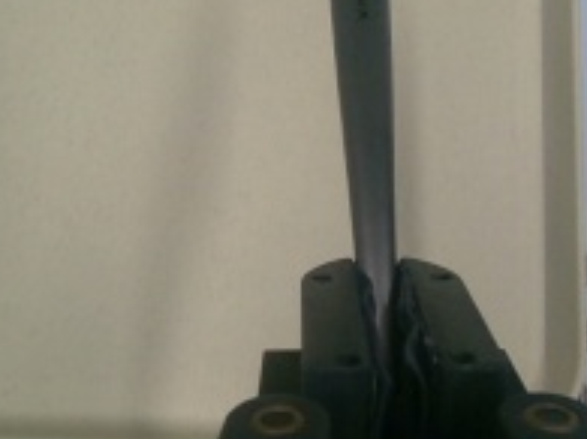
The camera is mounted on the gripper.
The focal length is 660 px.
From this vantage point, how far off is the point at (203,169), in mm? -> 216 millimeters.
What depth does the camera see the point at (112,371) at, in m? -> 0.199 meters.
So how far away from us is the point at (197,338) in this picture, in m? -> 0.204 meters.
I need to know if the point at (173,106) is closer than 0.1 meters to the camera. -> No.
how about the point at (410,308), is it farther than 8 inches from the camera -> No.
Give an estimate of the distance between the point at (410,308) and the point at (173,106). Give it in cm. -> 14.9 centimeters.
